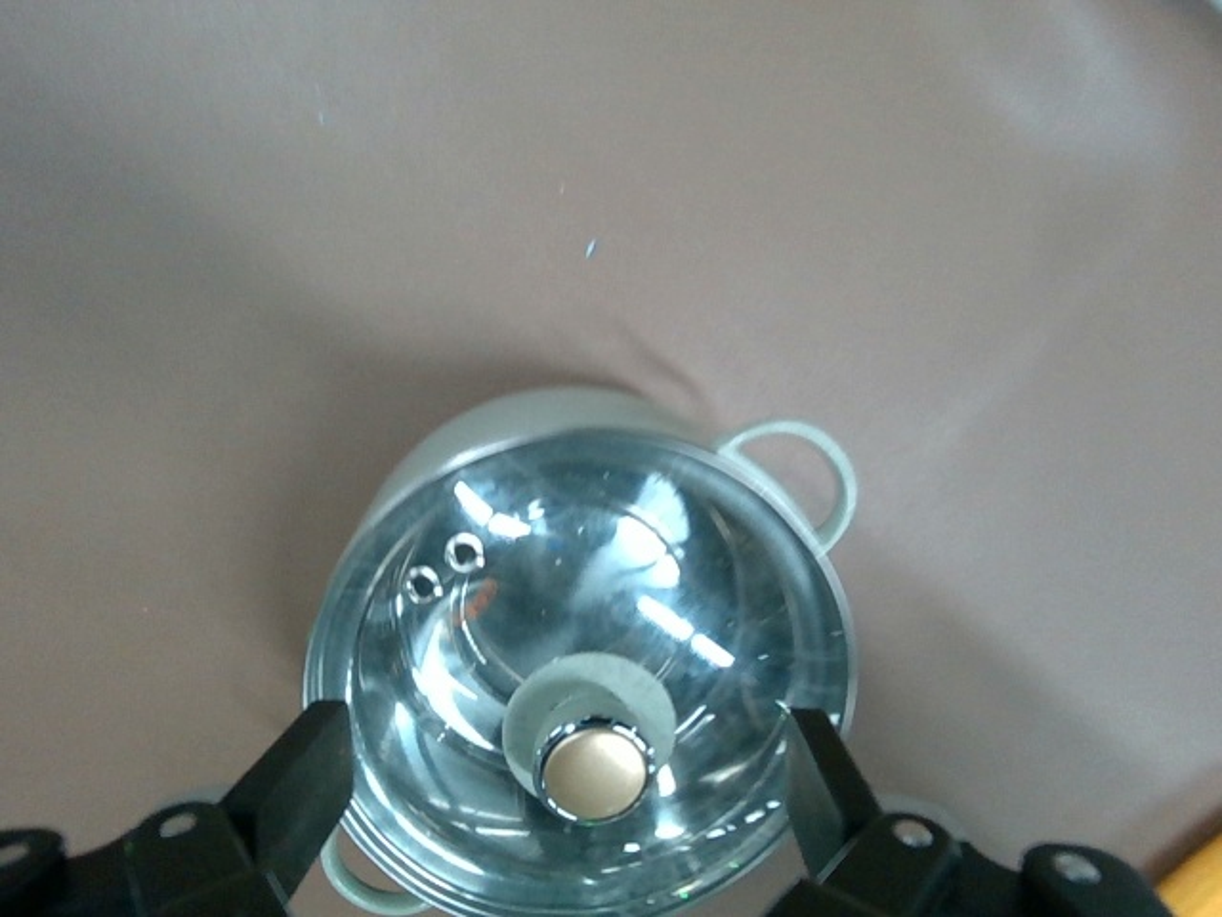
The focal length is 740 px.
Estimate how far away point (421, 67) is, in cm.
38.3
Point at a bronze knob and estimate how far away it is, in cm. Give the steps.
Position in the image: (594, 768)
Endpoints: (545, 792), (645, 752)
Size in pixels = √((645 − 545)² + (792 − 752)²) = 108 px
Actual size ≈ 3.8 cm
Depth = focal length × actual size ÷ size in pixels = 740 × 3.8 ÷ 108 = 26.0 cm
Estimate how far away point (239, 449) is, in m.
0.41
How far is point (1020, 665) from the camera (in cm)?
49.6
